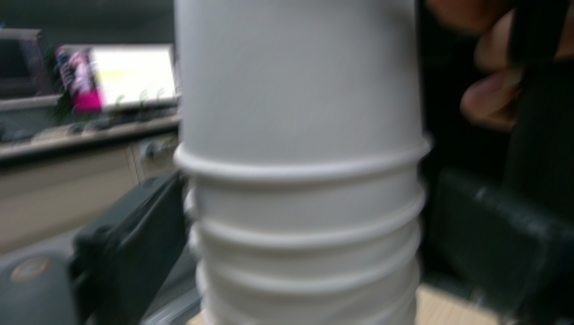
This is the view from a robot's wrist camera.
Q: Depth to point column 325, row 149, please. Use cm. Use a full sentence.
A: The camera depth at point column 325, row 149 is 6.4 centimetres.
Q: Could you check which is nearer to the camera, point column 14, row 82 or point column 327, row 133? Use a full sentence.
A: Comparing point column 14, row 82 with point column 327, row 133, the nearer to the camera is point column 327, row 133.
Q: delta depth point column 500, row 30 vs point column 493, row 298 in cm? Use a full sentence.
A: How much farther point column 500, row 30 is than point column 493, row 298 from the camera: 3.3 centimetres.
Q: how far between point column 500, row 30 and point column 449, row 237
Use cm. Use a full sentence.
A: The segment joining point column 500, row 30 and point column 449, row 237 has a length of 7.3 centimetres.
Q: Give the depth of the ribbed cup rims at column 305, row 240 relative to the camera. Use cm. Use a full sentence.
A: Measured from the camera, the ribbed cup rims at column 305, row 240 are 6.6 centimetres away.
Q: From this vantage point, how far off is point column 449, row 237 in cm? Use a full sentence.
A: The distance between the lens and point column 449, row 237 is 8.1 centimetres.
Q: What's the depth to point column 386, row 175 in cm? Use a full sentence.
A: The camera depth at point column 386, row 175 is 7.0 centimetres.
